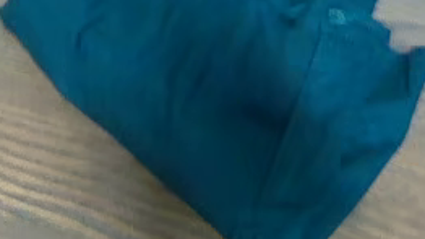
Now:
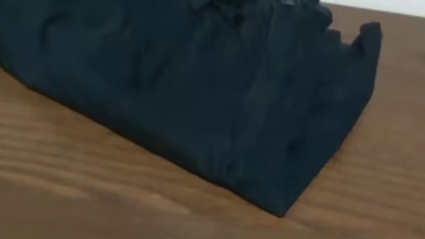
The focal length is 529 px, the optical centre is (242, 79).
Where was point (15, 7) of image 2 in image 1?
[49, 7]
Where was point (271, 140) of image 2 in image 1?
[291, 211]
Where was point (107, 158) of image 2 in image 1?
[136, 198]
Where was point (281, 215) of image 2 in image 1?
out of view
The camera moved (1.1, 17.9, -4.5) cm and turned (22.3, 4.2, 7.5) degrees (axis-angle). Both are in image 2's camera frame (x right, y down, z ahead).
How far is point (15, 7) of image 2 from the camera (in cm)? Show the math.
Match in image 1: (49, 7)
Lens distortion: small
With the camera's turn undone = (49, 7) rotated by (-22.3, -4.2, -7.5) degrees = (2, 248)
Shift in y = 248 - 7 = 241 px
Pixels from centre = 248 - 79 = 169 px
Depth = (focal length * move down - pixels from centre * move ahead) / shift = (529 * 17.9 - 169 * (-4.5)) / 241 = (9469.1 - (-760.5)) / 241 = 10229.6 / 241 = 42.4 cm
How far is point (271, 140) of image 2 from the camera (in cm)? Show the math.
Match in image 1: (291, 211)
Lens distortion: small
With the camera's turn undone = (291, 211) rotated by (-22.3, -4.2, -7.5) degrees = (293, 458)
Shift in y = 458 - 140 = 318 px
Pixels from centre = 458 - 79 = 379 px
Depth = (focal length * move down - pixels from centre * move ahead) / shift = (529 * 17.9 - 379 * (-4.5)) / 318 = (9469.1 - (-1705.5)) / 318 = 11174.6 / 318 = 35.1 cm
